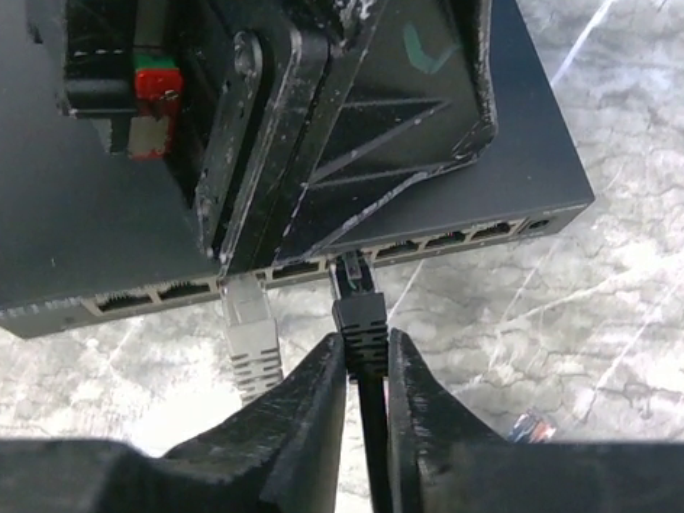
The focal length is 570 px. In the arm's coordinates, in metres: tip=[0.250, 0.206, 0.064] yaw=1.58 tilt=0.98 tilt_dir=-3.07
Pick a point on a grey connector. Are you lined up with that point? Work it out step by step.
Grey connector: pixel (251, 331)
Spot straight below the gripper: (365, 347)
Error right in the image: about -0.029 m
Error up in the image: about 0.004 m
Image right, in the arm's axes = (cos(yaw), sin(yaw)) = (cos(1.58), sin(1.58)) = (-0.009, 1.000)
Image up, in the arm's axes = (-sin(yaw), cos(yaw)) = (-1.000, -0.009)
Move = error right * image right + error up * image up = -0.029 * (-0.009, 1.000) + 0.004 * (-1.000, -0.009) = (-0.004, -0.029) m
New position = tip + move = (0.250, 0.206) + (-0.004, -0.029) = (0.246, 0.177) m
Distance to move = sqrt((-0.004)^2 + (-0.029)^2) = 0.029 m
Lined up (within 0.02 m)? 0.029 >= 0.02, so no
